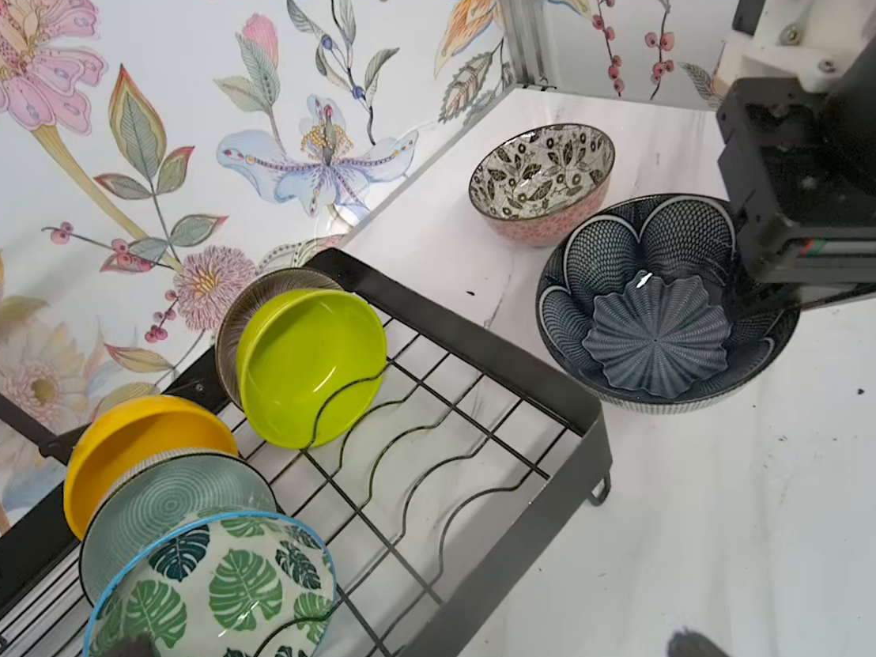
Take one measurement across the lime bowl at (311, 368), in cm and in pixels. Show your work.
Physical size: about 11.1 cm
Edge pixels: (239, 390), (387, 342)
Size in the image = sqrt((387 - 239)^2 + (390 - 342)^2) = 156 px
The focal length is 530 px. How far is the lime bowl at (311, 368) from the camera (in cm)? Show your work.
Distance from the camera = focal length * physical size / size in the image = 530 * 11.1 / 156 = 37.7 cm
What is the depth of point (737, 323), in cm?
26.2
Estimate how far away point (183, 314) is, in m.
0.553
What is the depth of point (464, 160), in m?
0.590
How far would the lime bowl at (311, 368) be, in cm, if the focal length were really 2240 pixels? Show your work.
Distance from the camera = focal length * physical size / size in the image = 2240 * 11.1 / 156 = 159.4 cm
